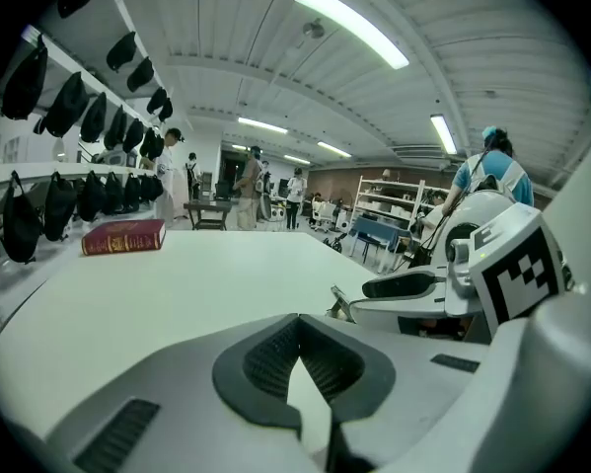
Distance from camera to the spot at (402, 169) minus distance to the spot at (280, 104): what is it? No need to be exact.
1.1 meters
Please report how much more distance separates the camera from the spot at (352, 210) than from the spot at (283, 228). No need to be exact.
1.0 meters
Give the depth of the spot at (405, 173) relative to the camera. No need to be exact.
3.7 meters
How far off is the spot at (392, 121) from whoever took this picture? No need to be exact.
2.4 meters
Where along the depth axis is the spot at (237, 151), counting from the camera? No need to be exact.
4.8 meters
